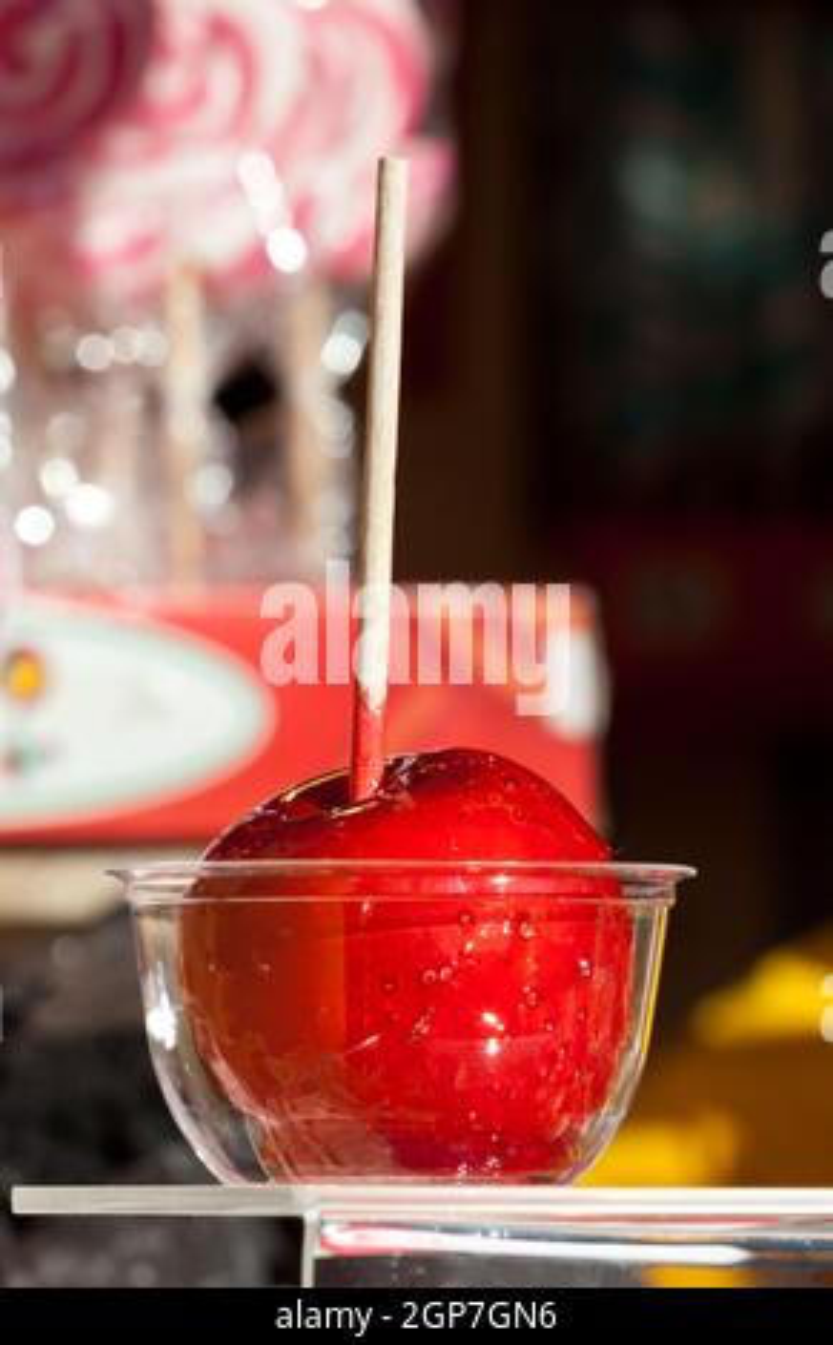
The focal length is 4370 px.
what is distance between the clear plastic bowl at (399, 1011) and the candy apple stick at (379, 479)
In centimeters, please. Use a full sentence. Taking depth into account, the clear plastic bowl at (399, 1011) and the candy apple stick at (379, 479) are 9.0 centimeters apart.
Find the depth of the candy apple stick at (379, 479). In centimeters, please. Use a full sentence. Measured from the camera, the candy apple stick at (379, 479) is 74.3 centimeters away.
